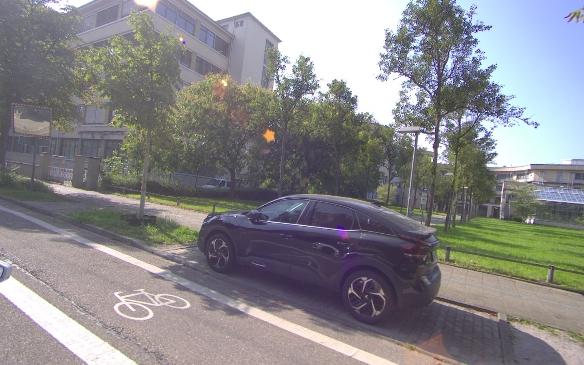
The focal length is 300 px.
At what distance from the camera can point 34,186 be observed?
1292 centimetres

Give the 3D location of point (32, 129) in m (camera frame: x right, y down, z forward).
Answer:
(-10.01, -2.26, 11.52)

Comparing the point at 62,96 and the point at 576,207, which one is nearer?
the point at 62,96

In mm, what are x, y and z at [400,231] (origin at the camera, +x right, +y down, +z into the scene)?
(1439, 526, 4037)

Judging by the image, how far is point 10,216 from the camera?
7.80 metres

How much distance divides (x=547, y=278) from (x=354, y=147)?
48.8 ft

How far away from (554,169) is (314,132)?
90.5 meters

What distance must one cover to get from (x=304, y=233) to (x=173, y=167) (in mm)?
15631

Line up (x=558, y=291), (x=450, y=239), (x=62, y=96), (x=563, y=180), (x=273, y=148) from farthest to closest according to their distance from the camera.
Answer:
(x=563, y=180) > (x=273, y=148) > (x=62, y=96) > (x=450, y=239) > (x=558, y=291)

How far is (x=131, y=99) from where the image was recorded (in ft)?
23.9

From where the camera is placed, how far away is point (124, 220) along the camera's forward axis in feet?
25.5

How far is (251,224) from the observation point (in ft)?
16.2

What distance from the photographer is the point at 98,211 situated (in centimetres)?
929

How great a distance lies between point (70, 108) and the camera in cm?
1569

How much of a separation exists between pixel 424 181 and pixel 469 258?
3925cm

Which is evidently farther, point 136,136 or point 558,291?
point 136,136

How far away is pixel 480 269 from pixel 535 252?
6.64m

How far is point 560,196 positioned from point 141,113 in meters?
61.9

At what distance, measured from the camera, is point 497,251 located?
431 inches

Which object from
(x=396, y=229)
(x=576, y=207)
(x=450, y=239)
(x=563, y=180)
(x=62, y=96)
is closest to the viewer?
(x=396, y=229)

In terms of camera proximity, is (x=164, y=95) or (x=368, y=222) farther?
(x=164, y=95)

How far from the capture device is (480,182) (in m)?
29.8

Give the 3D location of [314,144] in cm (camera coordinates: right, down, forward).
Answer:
(146, -295, 2015)
